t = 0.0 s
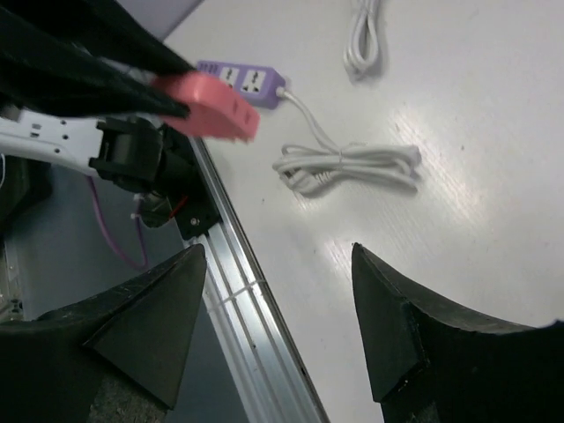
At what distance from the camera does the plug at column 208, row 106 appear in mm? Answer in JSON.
{"estimate_mm": 190}
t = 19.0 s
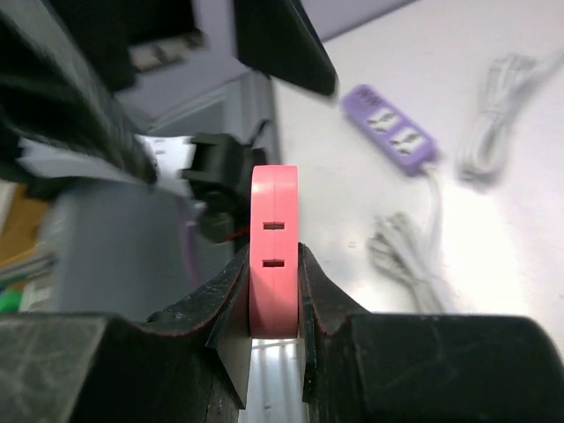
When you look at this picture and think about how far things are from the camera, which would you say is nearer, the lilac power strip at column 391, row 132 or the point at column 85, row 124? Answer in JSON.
{"estimate": "point at column 85, row 124"}
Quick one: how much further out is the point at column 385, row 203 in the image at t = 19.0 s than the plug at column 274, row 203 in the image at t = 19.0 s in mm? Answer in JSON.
{"estimate_mm": 334}
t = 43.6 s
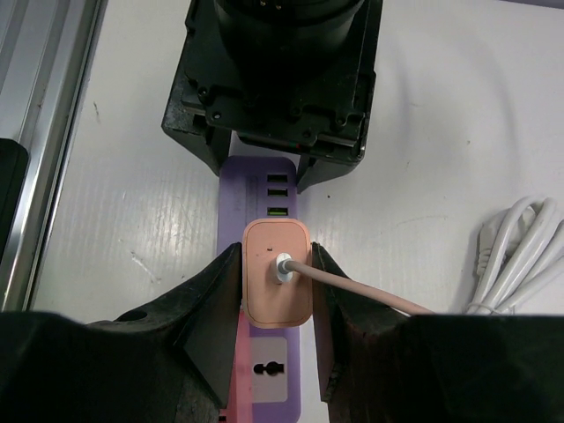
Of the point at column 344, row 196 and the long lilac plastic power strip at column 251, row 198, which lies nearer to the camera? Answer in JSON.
{"estimate": "long lilac plastic power strip at column 251, row 198"}
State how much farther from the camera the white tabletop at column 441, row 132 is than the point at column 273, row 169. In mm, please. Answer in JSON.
{"estimate_mm": 56}
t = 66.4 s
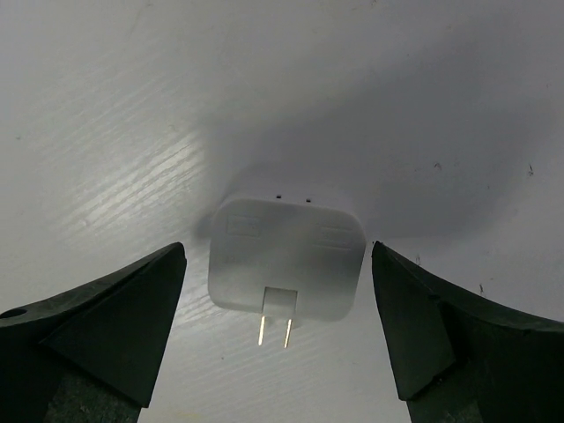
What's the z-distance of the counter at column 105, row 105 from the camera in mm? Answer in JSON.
{"estimate_mm": 144}
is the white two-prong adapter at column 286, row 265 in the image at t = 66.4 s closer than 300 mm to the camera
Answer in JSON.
{"estimate": true}
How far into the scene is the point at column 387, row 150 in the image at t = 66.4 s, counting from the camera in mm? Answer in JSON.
{"estimate_mm": 148}
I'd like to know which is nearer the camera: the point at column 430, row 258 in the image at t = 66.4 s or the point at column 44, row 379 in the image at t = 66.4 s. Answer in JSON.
{"estimate": "point at column 44, row 379 in the image at t = 66.4 s"}
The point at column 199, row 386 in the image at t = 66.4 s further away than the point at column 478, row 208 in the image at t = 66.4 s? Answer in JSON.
{"estimate": true}
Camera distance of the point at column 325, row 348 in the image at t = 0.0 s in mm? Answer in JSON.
{"estimate_mm": 399}
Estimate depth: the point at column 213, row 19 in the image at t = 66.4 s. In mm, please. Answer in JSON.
{"estimate_mm": 134}
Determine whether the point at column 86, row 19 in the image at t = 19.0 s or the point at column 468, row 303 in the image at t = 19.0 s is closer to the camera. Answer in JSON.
{"estimate": "point at column 86, row 19 in the image at t = 19.0 s"}
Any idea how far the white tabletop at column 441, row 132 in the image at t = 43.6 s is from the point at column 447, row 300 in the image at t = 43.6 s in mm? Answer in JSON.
{"estimate_mm": 131}
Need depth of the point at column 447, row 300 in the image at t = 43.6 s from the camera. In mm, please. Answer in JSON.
{"estimate_mm": 242}
